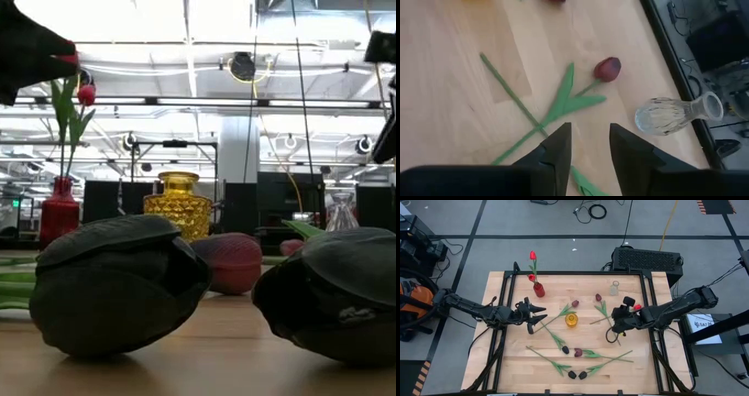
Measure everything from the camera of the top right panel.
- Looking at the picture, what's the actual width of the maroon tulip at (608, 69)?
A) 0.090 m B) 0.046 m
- B
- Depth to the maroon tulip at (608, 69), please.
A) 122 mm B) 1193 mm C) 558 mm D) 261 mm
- D
